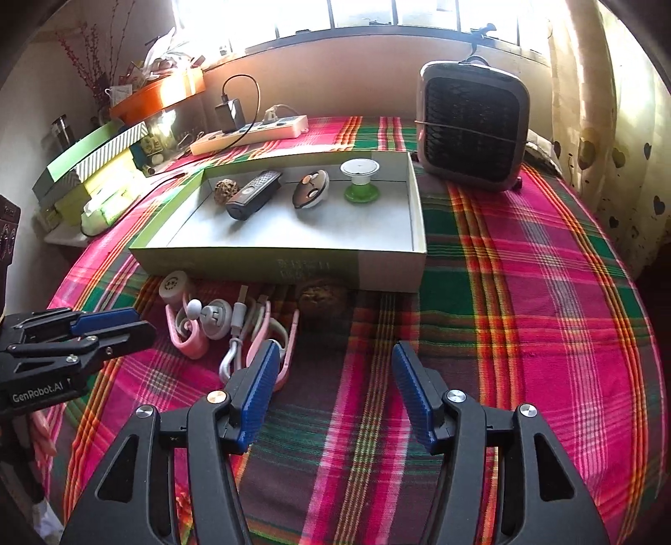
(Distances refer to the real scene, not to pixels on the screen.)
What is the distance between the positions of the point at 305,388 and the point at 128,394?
0.134 m

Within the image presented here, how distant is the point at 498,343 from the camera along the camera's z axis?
12.8 cm

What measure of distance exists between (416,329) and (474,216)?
0.434ft

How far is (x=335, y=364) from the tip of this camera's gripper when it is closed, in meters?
0.011

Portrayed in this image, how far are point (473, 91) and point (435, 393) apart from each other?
0.810 ft

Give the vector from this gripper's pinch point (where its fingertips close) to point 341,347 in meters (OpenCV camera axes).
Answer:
(0.003, 0.001, 0.013)

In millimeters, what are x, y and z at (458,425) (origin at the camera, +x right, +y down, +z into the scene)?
(36, 42, 60)

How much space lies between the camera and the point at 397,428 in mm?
109

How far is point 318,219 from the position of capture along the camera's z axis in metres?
0.220

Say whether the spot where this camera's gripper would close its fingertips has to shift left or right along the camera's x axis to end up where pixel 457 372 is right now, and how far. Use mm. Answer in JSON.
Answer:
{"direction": "right", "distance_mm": 66}

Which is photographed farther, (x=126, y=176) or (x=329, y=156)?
(x=126, y=176)

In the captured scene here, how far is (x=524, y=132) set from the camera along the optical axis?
0.162 metres

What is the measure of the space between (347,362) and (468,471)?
96 millimetres

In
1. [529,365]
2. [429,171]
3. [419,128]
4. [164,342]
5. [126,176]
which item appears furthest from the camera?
[126,176]

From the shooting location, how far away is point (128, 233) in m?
0.279

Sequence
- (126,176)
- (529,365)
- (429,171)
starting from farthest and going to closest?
(126,176)
(429,171)
(529,365)

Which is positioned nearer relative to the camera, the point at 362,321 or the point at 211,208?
the point at 362,321

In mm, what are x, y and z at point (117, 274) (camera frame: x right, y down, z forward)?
(-250, -8, 221)

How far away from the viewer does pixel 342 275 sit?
6.13 inches

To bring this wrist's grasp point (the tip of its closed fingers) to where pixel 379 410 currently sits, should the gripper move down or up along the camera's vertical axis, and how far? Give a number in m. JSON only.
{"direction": "down", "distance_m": 0.028}

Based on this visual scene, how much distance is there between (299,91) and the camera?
0.494 metres

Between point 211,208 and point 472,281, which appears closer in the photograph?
point 472,281

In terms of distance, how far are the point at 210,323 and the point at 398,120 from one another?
0.490m

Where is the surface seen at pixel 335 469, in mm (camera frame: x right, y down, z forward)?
(1, 89, 99)

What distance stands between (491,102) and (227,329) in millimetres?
284

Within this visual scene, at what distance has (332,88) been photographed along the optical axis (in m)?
0.475

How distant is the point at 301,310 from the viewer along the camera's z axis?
14.2cm
